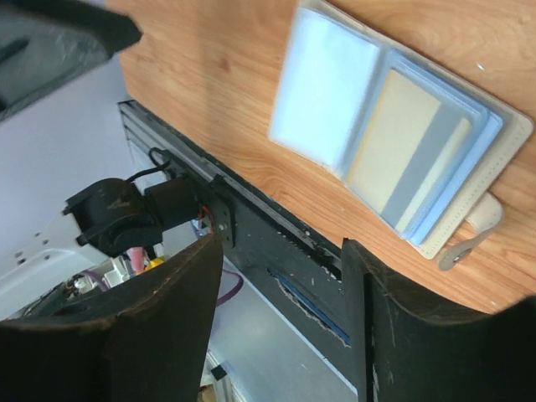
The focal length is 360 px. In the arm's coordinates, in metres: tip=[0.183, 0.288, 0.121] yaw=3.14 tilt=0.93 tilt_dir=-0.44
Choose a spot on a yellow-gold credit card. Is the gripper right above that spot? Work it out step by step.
Yellow-gold credit card: pixel (406, 155)
Where the gripper would land: (417, 175)
Gap right in the picture ≈ -0.009 m
Gap up in the picture ≈ 0.008 m
Picture right, in the arm's axes = (cos(yaw), sin(yaw)) = (cos(3.14), sin(3.14)) = (-1.000, 0.002)
Picture up, in the arm's axes = (-sin(yaw), cos(yaw)) = (-0.002, -1.000)
Move = gap right × picture right + gap up × picture up = -0.009 × (-1.000, 0.002) + 0.008 × (-0.002, -1.000) = (0.009, -0.008) m
Goal = tip + move = (0.183, 0.288) + (0.009, -0.008) = (0.192, 0.280) m
Length of the move = √(0.009² + (-0.008)²) = 0.012 m
Lined up (within 0.02 m)? 0.012 < 0.02, so yes
